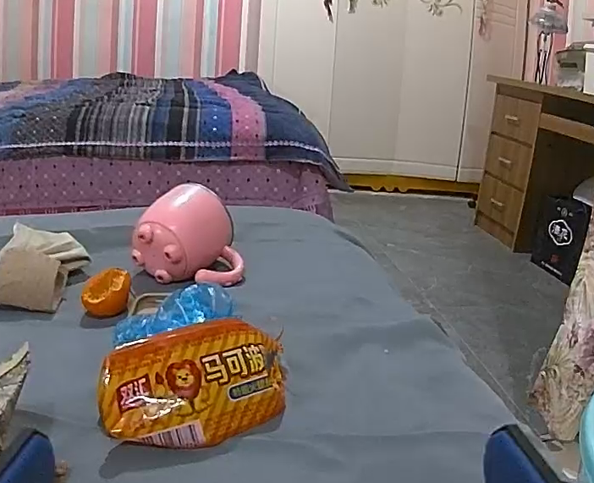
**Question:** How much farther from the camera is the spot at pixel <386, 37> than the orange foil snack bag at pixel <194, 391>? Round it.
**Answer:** 2.4 meters.

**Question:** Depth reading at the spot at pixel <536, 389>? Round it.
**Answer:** 1.0 meters.

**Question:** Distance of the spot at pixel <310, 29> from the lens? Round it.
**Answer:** 2.6 meters.

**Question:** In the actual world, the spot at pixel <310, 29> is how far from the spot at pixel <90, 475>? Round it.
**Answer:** 2.6 meters.

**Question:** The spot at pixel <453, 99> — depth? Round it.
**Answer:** 2.8 meters.

